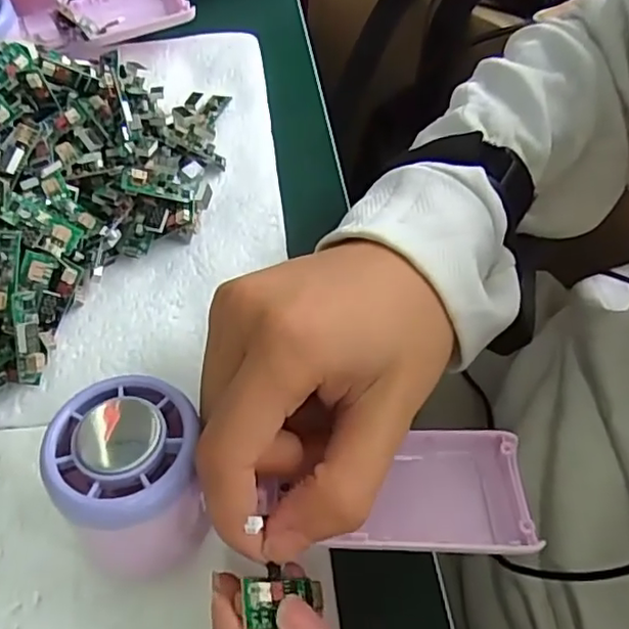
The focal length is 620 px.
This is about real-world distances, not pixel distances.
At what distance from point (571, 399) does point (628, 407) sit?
30mm

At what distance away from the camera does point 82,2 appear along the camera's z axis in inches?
15.19

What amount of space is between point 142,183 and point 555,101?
0.207 meters

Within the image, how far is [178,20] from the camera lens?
388mm

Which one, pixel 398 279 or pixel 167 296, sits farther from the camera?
pixel 167 296

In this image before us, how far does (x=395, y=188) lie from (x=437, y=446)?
0.346 ft

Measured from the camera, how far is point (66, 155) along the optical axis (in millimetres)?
304

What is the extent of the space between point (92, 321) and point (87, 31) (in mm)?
199

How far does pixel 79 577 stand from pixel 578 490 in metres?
0.252

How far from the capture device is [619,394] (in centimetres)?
36.8

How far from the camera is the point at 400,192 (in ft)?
0.863

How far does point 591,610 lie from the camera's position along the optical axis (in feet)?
1.044

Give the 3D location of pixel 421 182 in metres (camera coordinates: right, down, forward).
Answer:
(0.044, -0.056, 0.264)

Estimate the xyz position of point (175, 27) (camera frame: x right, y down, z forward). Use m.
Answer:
(-0.093, -0.194, 0.394)

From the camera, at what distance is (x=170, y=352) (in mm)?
294

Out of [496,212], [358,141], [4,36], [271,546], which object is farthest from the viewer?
[358,141]

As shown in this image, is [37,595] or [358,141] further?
[358,141]

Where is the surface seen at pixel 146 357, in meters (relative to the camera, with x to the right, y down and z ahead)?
(-0.081, 0.020, 0.290)

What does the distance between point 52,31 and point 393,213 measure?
26.2cm

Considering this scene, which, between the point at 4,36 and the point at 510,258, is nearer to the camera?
the point at 510,258

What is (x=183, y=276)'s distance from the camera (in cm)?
31.5

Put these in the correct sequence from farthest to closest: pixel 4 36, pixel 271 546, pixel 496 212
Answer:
pixel 4 36 > pixel 496 212 > pixel 271 546

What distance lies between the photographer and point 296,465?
219 mm
